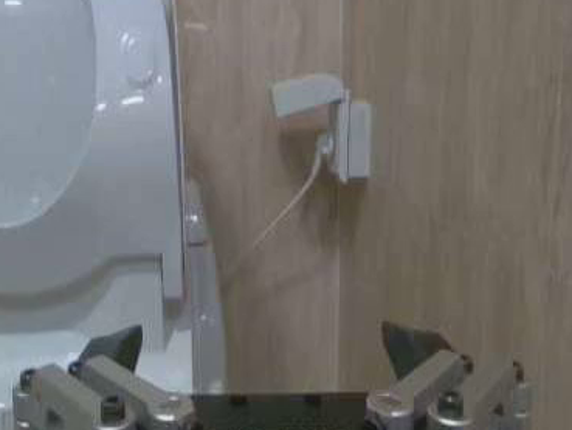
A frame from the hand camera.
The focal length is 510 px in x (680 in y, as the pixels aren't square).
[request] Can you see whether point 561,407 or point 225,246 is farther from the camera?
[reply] point 225,246
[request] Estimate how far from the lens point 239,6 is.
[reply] 87.5 centimeters
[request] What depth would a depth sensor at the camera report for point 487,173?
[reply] 50.0 centimeters
